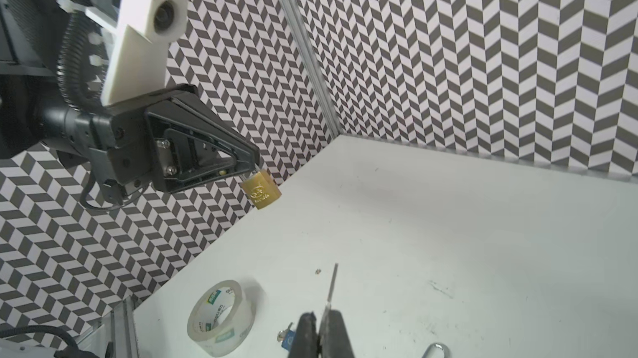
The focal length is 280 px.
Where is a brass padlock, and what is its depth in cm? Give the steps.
Location: (259, 186)
Opposite edges: (252, 175), (270, 203)
Apparent span = √((270 − 252)² + (203 − 175)²) = 33 px
Actual span ≈ 2.4 cm
Depth = focal length × actual span ÷ apparent span = 280 × 2.4 ÷ 33 = 20.4 cm
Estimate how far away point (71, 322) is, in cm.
62.8
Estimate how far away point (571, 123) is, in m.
0.444
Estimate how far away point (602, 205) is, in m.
0.396
